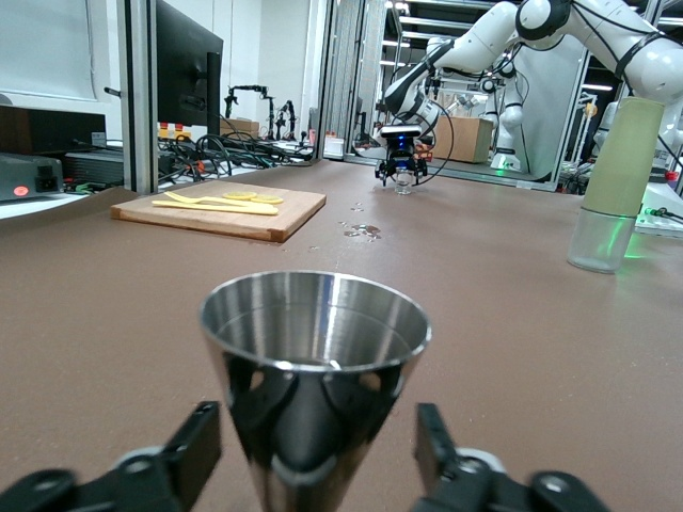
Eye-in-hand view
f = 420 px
How far from the camera would you say the point at (18, 249) is? Reply in plain English. -> About 40.9 cm.
Range to the polished steel jigger at (315, 368)? Reply in plain English. -> Depth: 6.8 cm.
Please report the distance between the lens and the point at (305, 213). Reply in plain English. -> Estimated at 65.4 cm.
Can you estimate how far the point at (140, 354) is from the polished steel jigger at (315, 368)? Reply in plain English. -> Looks like 23.4 cm.
Depth check: which is nearer the camera, the point at (191, 248) or the point at (443, 190)? Reply in plain English. -> The point at (191, 248) is nearer the lens.
Taking the point at (140, 354) as the closer one, how much farther is the point at (105, 239)? Reply in plain English. -> Around 20.7 cm, I think.
Can you tell how far the point at (519, 192) is from the camera? Reply in plain English. -> Maybe 155.7 cm.
